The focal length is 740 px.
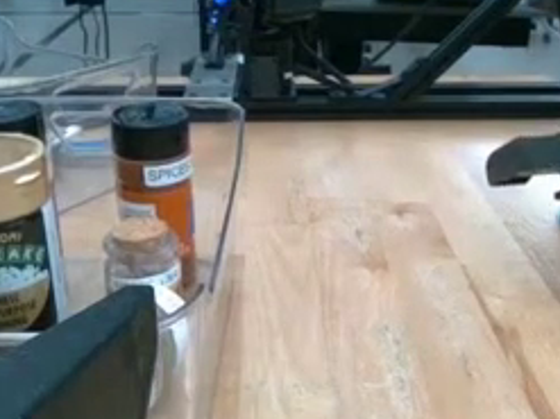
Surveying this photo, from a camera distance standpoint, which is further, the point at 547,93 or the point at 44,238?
the point at 547,93

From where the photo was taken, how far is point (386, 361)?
388 millimetres

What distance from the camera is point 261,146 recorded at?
68.2 cm

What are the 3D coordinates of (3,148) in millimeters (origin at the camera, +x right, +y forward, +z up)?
(-132, 350, 29)

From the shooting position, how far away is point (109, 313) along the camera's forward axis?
9.4 cm

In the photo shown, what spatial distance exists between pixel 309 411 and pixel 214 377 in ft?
0.18

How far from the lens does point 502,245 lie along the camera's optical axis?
501 millimetres

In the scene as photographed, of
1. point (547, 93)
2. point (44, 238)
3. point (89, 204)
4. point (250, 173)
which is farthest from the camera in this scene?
point (547, 93)

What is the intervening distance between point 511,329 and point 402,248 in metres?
0.11

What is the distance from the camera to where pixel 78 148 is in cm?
57.1

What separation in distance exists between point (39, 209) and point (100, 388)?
0.28 meters

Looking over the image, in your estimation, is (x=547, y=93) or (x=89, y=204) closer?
(x=89, y=204)

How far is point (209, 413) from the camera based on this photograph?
354mm

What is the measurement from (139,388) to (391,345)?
1.034 ft

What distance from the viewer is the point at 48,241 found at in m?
0.36

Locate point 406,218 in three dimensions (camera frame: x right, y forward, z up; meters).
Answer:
(0.094, 0.543, -0.006)

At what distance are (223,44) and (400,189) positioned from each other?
1.036 feet

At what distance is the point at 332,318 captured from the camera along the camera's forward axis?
0.43 metres

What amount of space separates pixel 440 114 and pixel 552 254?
0.948 ft

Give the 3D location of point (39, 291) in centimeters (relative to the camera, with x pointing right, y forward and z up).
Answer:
(-11.5, 35.4, -3.9)

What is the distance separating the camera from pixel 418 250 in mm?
499

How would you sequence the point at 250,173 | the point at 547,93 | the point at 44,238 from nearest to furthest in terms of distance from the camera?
1. the point at 44,238
2. the point at 250,173
3. the point at 547,93
